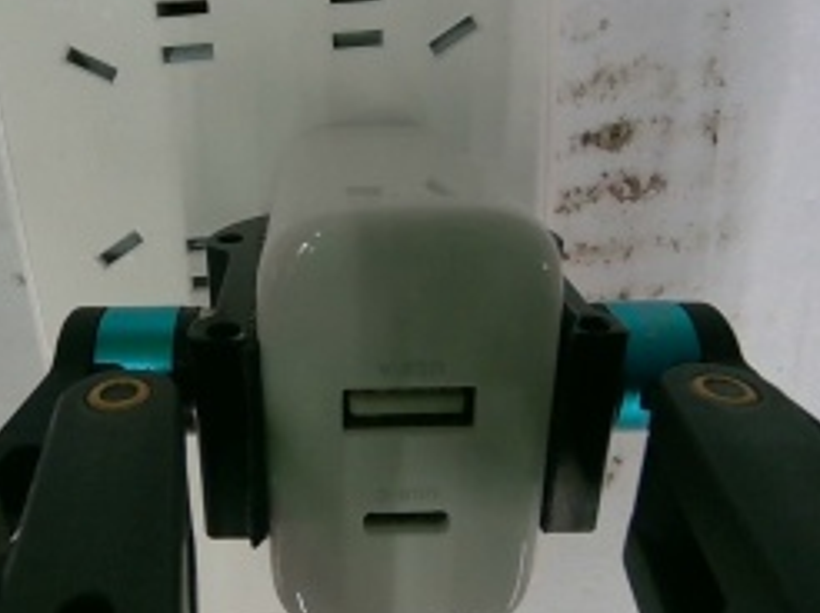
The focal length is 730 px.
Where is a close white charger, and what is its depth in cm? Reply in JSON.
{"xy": [408, 271], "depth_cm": 7.2}
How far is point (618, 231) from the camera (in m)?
0.148
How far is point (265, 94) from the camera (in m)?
0.109
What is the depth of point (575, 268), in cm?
15.0
